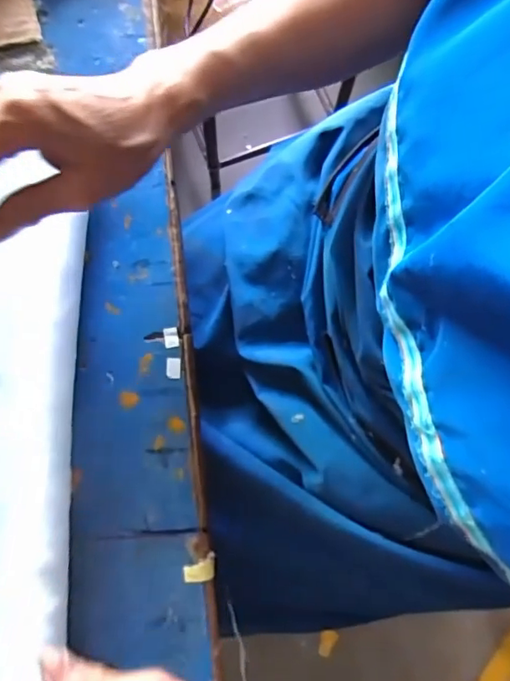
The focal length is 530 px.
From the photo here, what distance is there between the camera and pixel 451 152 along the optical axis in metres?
0.205

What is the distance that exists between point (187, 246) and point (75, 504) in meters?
0.201

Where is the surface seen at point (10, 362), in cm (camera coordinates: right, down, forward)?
(-14.4, 1.1, 30.5)

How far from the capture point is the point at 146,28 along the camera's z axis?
0.347m

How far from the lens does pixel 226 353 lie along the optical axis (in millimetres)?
402

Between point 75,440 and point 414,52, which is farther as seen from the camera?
point 75,440

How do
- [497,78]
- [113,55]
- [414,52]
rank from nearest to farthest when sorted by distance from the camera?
1. [497,78]
2. [414,52]
3. [113,55]

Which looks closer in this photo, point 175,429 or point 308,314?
point 175,429

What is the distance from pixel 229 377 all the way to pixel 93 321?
124mm

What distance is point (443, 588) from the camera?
1.222 ft

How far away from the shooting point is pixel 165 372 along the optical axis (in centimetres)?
32.2

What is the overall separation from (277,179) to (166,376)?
0.579ft

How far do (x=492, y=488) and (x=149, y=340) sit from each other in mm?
202

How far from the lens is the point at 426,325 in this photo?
23.1 cm

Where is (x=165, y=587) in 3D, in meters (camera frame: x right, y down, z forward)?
(-0.051, 0.136, 0.309)

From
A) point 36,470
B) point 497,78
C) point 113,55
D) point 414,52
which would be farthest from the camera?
point 113,55

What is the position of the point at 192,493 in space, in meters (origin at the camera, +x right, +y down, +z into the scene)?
(-0.037, 0.087, 0.316)

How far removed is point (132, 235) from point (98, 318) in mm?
57

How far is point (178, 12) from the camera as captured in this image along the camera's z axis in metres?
0.591

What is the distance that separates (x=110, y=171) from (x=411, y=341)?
0.541ft

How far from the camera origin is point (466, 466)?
8.51 inches

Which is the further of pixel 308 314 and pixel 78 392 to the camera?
pixel 308 314

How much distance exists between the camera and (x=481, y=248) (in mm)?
169
